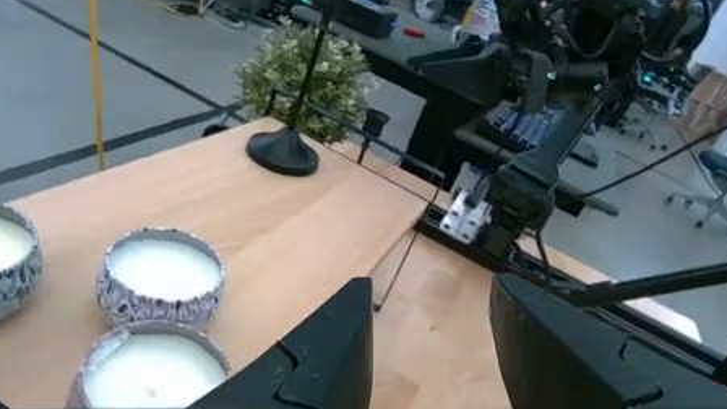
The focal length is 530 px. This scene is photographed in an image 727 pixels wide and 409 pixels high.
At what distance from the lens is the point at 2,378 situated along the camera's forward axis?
0.227 meters

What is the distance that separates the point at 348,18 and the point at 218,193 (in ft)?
2.599

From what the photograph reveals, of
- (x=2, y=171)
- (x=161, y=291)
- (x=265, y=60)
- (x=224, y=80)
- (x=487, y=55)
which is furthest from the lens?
(x=224, y=80)

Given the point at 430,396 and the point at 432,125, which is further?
the point at 432,125

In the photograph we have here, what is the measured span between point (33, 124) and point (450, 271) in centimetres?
218.5

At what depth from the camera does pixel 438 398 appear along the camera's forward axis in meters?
0.511

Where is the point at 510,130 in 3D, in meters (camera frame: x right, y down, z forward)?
(0.294, -0.147, 1.039)

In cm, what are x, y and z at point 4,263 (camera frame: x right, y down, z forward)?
(-16.0, 2.6, 23.7)

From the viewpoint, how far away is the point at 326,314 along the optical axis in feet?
0.283

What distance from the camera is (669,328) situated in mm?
768

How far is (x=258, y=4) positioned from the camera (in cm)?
460.2

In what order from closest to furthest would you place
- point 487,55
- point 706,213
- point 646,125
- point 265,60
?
point 487,55 → point 265,60 → point 706,213 → point 646,125

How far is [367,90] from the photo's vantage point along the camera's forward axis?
0.698 m

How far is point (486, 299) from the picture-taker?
0.689m

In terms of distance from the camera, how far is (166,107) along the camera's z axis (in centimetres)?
277.6

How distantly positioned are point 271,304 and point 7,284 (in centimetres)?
13.9

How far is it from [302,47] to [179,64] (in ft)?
9.737

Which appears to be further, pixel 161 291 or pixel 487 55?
pixel 487 55

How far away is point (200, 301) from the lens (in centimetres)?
26.1

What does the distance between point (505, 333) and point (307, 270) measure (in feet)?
0.924

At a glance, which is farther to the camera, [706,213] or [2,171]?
[706,213]

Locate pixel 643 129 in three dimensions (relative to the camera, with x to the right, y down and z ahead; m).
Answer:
(2.605, -0.700, 4.780)

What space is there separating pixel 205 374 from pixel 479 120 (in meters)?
0.905
